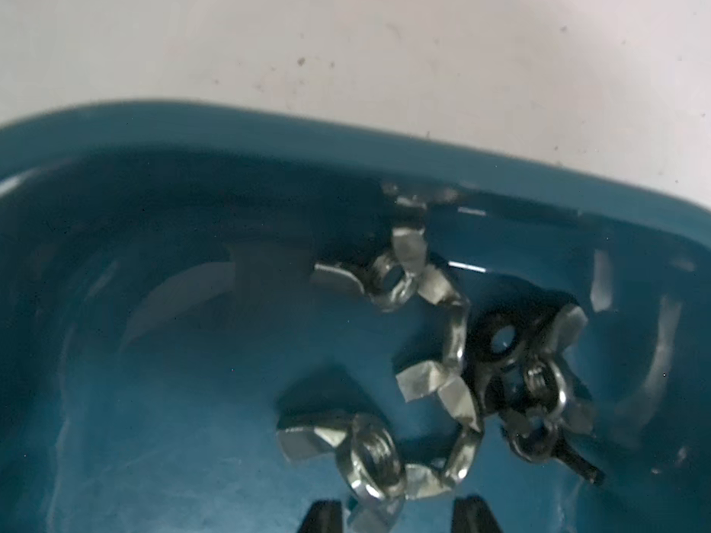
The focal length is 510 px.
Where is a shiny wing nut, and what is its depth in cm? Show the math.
Location: (308, 435)
Endpoints: (277, 442), (351, 429)
Size in pixels = √((351 − 277)² + (442 − 429)²) = 75 px
Real size ≈ 1.9 cm
Depth = focal length × real size / size in pixels = 510 × 1.9 / 75 = 12.9 cm
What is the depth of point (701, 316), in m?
0.11
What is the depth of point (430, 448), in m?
0.14
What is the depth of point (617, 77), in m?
0.15
